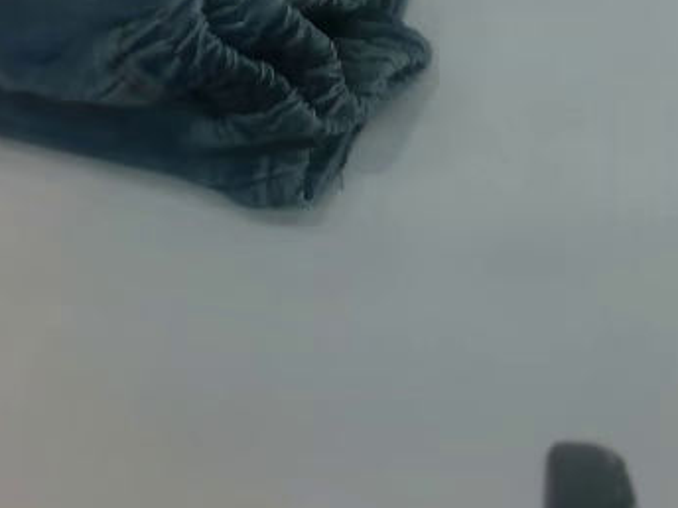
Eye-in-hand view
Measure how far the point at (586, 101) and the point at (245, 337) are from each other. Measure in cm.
Close to 16.7 cm.
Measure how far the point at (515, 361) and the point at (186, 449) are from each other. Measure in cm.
Close to 12.5 cm.
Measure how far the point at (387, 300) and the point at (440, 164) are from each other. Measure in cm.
Close to 6.2 cm.
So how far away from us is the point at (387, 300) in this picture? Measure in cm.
Looks like 45.6 cm.
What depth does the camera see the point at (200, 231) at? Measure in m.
Roughly 0.488 m from the viewpoint.
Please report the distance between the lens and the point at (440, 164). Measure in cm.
Roughly 47.8 cm.
